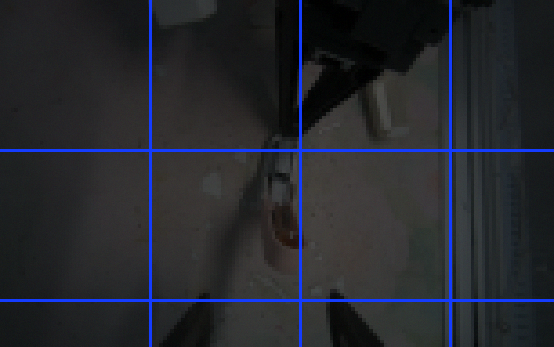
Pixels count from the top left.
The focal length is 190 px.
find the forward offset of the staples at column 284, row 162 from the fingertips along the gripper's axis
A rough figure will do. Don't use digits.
Ninety-one millimetres
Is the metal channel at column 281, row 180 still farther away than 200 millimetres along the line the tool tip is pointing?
No
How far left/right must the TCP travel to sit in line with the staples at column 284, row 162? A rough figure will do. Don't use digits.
Fourteen millimetres right
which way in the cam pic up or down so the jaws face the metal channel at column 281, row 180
Up
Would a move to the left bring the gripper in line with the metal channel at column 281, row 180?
No
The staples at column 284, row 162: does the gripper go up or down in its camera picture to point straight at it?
Up
